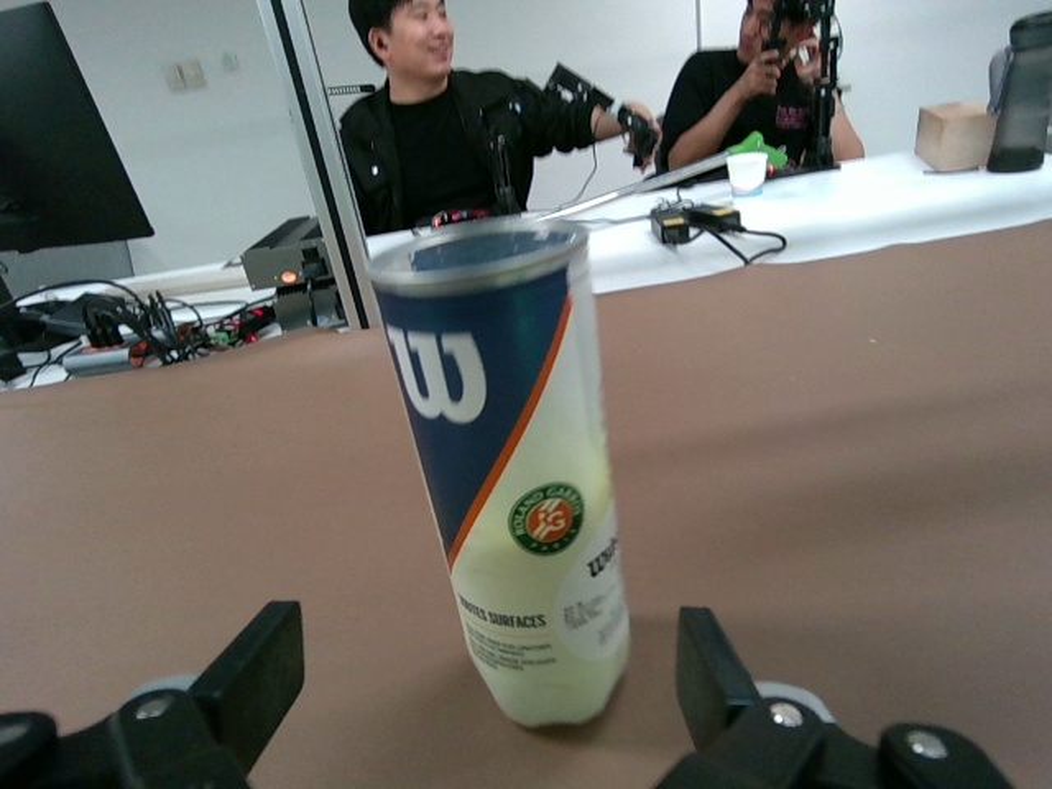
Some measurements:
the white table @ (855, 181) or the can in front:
the can
